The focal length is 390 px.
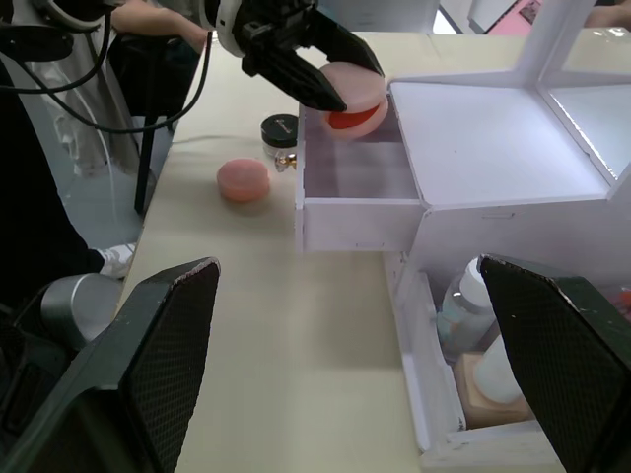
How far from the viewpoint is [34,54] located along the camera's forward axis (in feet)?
1.069

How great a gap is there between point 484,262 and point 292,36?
0.850 ft

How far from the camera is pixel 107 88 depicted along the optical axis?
3.432ft

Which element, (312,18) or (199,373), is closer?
(199,373)

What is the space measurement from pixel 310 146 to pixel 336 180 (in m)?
0.047

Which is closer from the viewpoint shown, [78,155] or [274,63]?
[274,63]

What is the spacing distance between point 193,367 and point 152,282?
0.019 metres

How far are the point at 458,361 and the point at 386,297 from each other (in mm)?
108

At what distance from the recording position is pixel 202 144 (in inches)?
18.34

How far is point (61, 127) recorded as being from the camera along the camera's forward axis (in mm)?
1066

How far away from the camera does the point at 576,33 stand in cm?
31.3

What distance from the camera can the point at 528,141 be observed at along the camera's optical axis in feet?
0.932

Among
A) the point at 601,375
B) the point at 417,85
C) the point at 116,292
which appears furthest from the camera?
the point at 116,292

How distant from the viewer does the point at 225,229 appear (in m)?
0.379

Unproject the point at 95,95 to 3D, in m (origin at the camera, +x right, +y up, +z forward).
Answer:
(-0.604, 0.381, 1.047)

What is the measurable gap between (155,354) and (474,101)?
332 mm

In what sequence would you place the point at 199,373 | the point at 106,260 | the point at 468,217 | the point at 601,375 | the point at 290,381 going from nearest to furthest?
the point at 601,375 → the point at 199,373 → the point at 468,217 → the point at 290,381 → the point at 106,260

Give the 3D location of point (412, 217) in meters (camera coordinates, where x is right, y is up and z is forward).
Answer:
(0.063, 0.011, 0.251)

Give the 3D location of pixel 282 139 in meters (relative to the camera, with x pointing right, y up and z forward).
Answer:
(-0.038, 0.107, 0.438)

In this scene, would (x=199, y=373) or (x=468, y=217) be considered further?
(x=468, y=217)

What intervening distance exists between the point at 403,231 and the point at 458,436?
0.124 m

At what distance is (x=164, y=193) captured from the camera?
0.409 meters

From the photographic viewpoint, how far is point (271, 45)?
27.6cm
